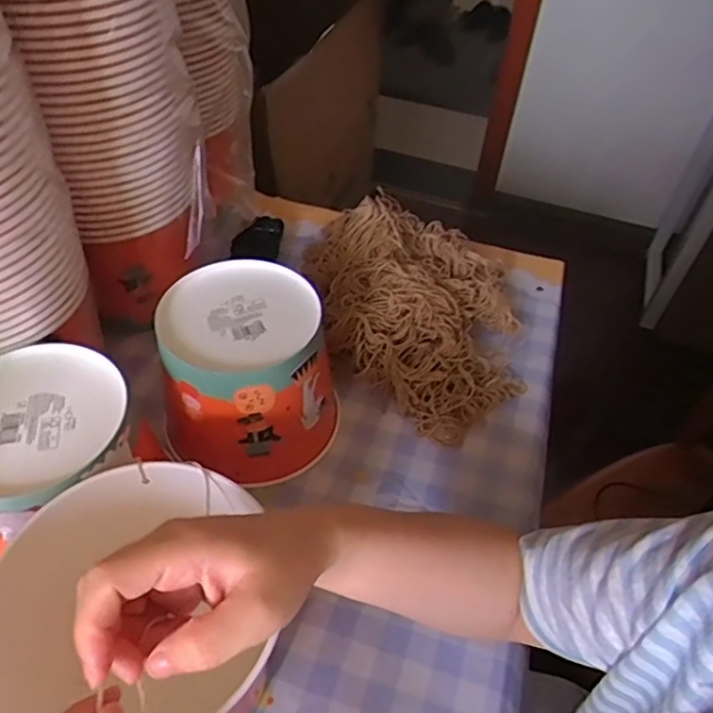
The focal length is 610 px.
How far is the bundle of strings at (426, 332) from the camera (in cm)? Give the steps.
Opposite edges: (325, 226), (513, 397)
Actual size ~ 26.9 cm
Size in pixels = sqrt((513 - 325)**2 + (397 - 226)**2) = 254 px
Distance from the camera = focal length * actual size / size in pixels = 610 * 26.9 / 254 = 64.6 cm
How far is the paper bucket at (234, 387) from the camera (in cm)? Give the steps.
Opposite edges: (246, 259), (246, 486)
Actual size ~ 19.6 cm
Size in pixels = 486 - 259 = 227 px
Distance from the camera = focal length * actual size / size in pixels = 610 * 19.6 / 227 = 52.7 cm
